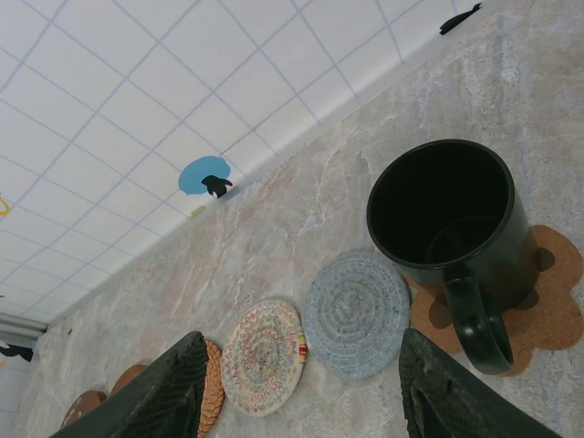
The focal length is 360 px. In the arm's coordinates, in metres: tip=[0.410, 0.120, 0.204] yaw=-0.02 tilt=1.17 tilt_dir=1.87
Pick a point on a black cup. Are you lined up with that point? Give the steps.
Black cup: at (447, 218)
Going straight down, the gripper lands at: (487, 414)
Gap right in the picture ≈ 0.013 m (measured parallel to the ground, though from here the point appears left of the landing spot)
Gap up in the picture ≈ 0.130 m
Picture right, in the arm's axes = (cos(yaw), sin(yaw)) = (cos(-0.02), sin(-0.02)) = (1.000, -0.020)
Picture up, in the arm's axes = (-sin(yaw), cos(yaw)) = (0.020, 1.000)
Move = gap right · picture right + gap up · picture up = 0.013 · (1.000, -0.020) + 0.130 · (0.020, 1.000) = (0.016, 0.130) m
Target = tip + move = (0.410, 0.120) + (0.016, 0.130) = (0.426, 0.250) m
Length of the move = √(0.016² + 0.130²) = 0.131 m
Lined up (within 0.02 m)? 0.131 ≥ 0.02, so no
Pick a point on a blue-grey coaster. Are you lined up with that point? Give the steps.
Blue-grey coaster: at (356, 315)
Going straight down, the gripper lands at: (487, 414)
Gap right in the picture ≈ -0.082 m
Gap up in the picture ≈ 0.080 m
Picture right, in the arm's axes = (cos(yaw), sin(yaw)) = (cos(-0.02), sin(-0.02)) = (1.000, -0.020)
Picture up, in the arm's axes = (-sin(yaw), cos(yaw)) = (0.020, 1.000)
Move = gap right · picture right + gap up · picture up = -0.082 · (1.000, -0.020) + 0.080 · (0.020, 1.000) = (-0.080, 0.082) m
Target = tip + move = (0.410, 0.120) + (-0.080, 0.082) = (0.330, 0.202) m
Length of the move = √((-0.080)² + 0.082²) = 0.115 m
Lined up (within 0.02 m)? 0.115 ≥ 0.02, so no
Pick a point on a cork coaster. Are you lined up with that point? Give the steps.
Cork coaster: at (544, 321)
Going straight down, the gripper lands at: (487, 414)
Gap right in the picture ≈ 0.047 m
Gap up in the picture ≈ 0.048 m
Picture right, in the arm's axes = (cos(yaw), sin(yaw)) = (cos(-0.02), sin(-0.02)) = (1.000, -0.020)
Picture up, in the arm's axes = (-sin(yaw), cos(yaw)) = (0.020, 1.000)
Move = gap right · picture right + gap up · picture up = 0.047 · (1.000, -0.020) + 0.048 · (0.020, 1.000) = (0.048, 0.047) m
Target = tip + move = (0.410, 0.120) + (0.048, 0.047) = (0.458, 0.167) m
Length of the move = √(0.048² + 0.047²) = 0.067 m
Lined up (within 0.02 m)? 0.067 ≥ 0.02, so no
